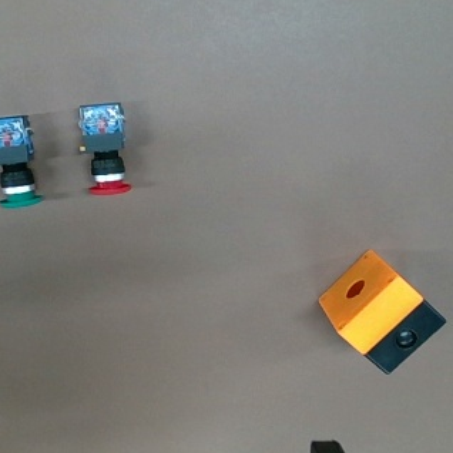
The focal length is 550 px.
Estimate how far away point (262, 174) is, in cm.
50.9
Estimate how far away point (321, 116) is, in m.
0.493
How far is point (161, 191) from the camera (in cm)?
51.3
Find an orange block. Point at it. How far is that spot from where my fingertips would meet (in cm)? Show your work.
Where the fingertips would meet: at (149, 452), depth ≈ 16.4 cm
Orange block: at (371, 298), depth ≈ 47.4 cm
Ahead = object depth − fingertip depth = 47.4 − 16.4 = 31.0 cm
Right of the fingertips ≈ 17.1 cm
Down from the fingertips ≈ -1.9 cm
Total distance = √(ahead² + right² + down²) = √(31.0² + 17.1² + (-1.9)²) = 35.5 cm
